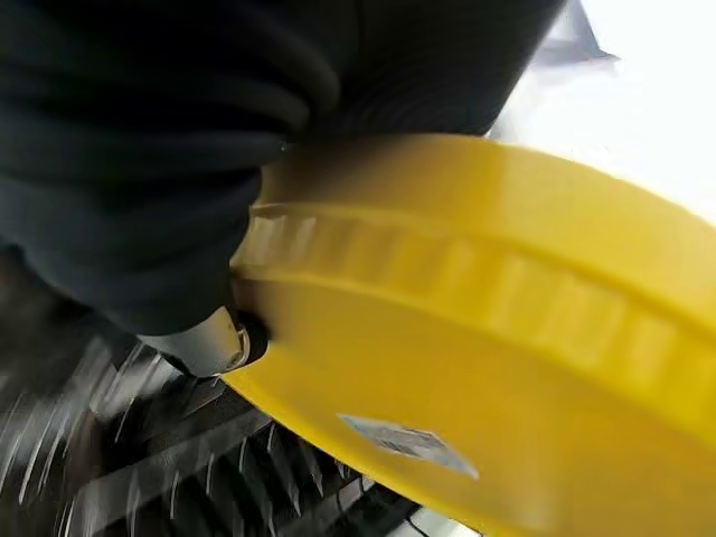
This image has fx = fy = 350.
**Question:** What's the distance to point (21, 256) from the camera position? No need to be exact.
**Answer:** 15 centimetres

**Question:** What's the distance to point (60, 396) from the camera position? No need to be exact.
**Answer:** 17 centimetres

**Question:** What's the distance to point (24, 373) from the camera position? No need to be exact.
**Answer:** 16 centimetres

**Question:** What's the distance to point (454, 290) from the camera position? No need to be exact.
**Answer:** 6 centimetres

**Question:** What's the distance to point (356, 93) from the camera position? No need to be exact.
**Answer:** 7 centimetres

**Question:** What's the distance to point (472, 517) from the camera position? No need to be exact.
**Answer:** 18 centimetres

